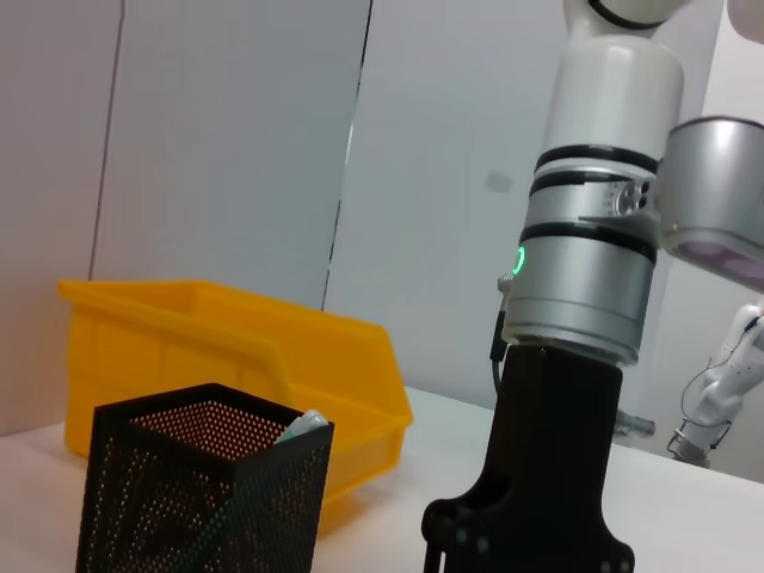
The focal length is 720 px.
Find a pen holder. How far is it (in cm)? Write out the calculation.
Location: (203, 490)
Edges: (86, 478), (326, 478)
Size in the image = 326 - 86 = 240 px
Actual size ≈ 9.9 cm
Distance = focal length · actual size / size in the image = 720 · 9.9 / 240 = 29.7 cm
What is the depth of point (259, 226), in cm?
77.9
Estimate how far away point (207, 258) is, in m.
0.71
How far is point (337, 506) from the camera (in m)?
0.51
